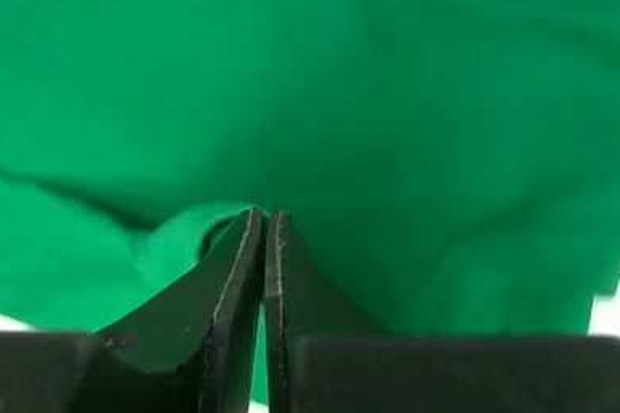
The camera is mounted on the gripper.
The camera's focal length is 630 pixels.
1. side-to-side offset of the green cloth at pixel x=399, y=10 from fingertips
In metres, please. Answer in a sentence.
The side-to-side move that centers the gripper on the green cloth at pixel x=399, y=10 is 0.051 m to the right.
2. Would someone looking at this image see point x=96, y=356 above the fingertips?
No.
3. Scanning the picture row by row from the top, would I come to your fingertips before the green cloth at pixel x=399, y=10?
No.
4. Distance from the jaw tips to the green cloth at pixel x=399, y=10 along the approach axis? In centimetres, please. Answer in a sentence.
Projected onto the approach axis, the distance from the fingertips to the green cloth at pixel x=399, y=10 comes to 13.5 cm.
